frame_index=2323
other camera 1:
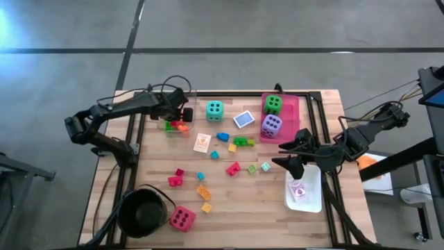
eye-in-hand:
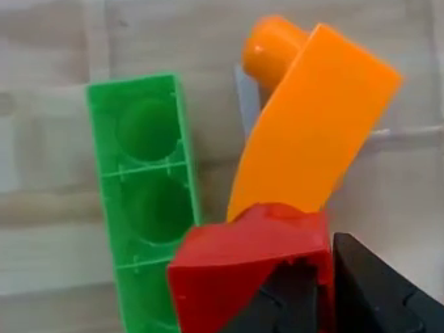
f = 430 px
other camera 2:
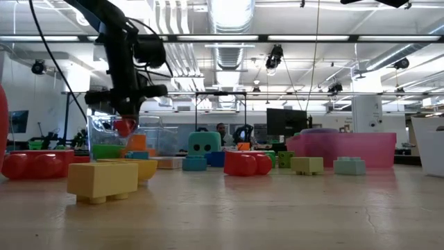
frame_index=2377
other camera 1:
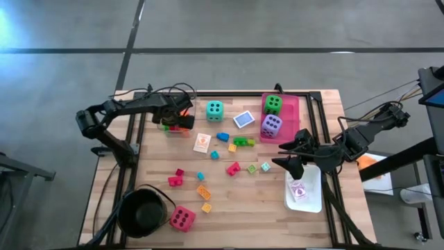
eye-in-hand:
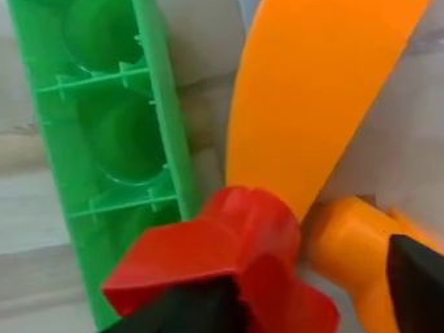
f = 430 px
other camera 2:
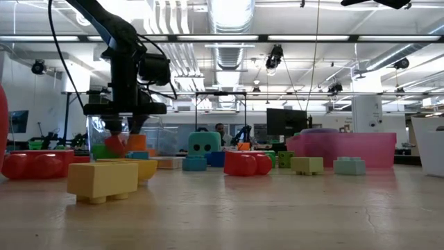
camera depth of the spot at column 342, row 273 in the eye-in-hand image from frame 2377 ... 11.8 cm
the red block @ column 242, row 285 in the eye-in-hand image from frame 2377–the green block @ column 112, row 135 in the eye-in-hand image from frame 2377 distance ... 6.5 cm
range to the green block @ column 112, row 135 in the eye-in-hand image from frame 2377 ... 12.5 cm
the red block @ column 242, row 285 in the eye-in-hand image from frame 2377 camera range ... 7.9 cm
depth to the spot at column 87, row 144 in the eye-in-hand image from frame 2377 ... 12.4 cm
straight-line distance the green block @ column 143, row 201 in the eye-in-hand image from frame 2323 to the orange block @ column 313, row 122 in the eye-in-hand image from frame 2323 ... 6.8 cm
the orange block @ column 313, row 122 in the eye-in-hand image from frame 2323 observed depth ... 15.2 cm
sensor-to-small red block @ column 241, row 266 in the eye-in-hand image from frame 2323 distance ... 8.7 cm
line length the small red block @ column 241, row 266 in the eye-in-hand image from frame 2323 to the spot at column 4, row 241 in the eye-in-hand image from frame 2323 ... 14.9 cm
